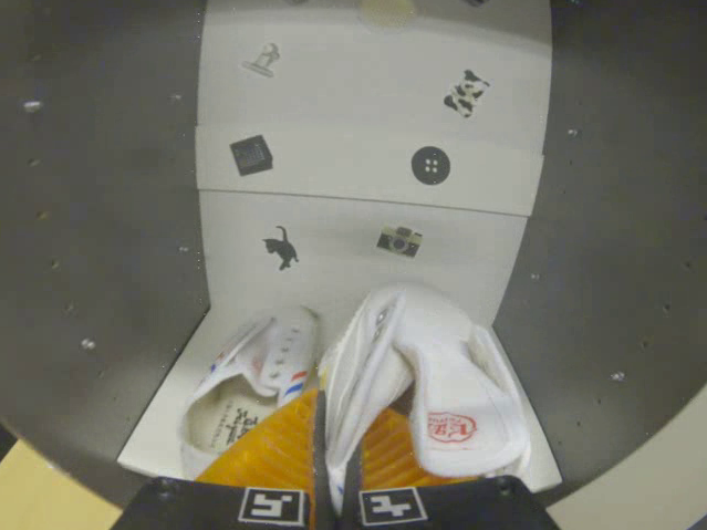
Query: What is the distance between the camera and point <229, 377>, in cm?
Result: 24.0
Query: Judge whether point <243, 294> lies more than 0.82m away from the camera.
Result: No.
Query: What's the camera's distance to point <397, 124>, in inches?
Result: 12.1
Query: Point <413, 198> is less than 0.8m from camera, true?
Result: Yes.
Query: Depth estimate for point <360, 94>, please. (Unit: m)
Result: 0.295
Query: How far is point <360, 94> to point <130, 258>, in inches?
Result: 9.8
